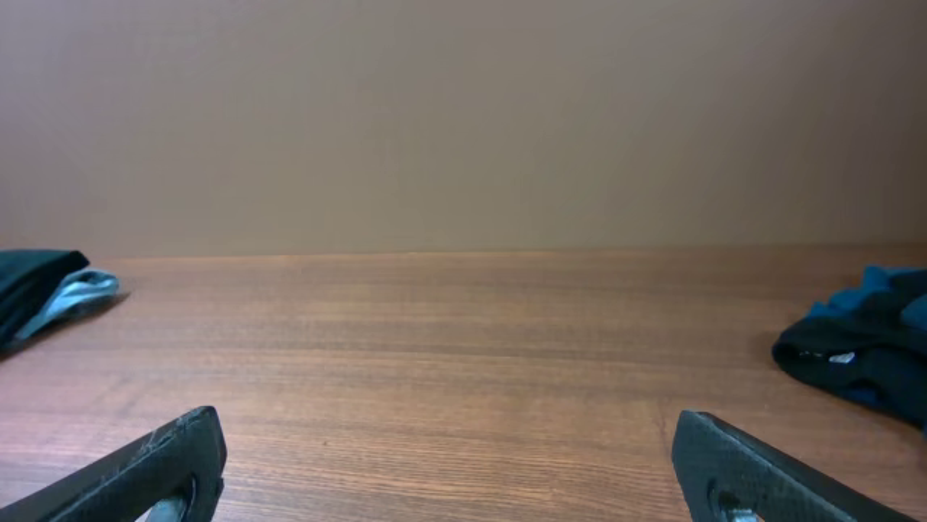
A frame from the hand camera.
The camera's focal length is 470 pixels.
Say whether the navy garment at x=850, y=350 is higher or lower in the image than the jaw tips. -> In the image, the navy garment at x=850, y=350 appears higher than the jaw tips.
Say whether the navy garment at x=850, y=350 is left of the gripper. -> no
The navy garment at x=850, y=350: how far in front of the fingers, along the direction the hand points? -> Around 8.4 in forward.
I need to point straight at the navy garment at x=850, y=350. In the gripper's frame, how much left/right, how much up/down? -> Move the gripper 11.3 in right and 5.2 in down.
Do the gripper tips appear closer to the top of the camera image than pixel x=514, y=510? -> Yes.
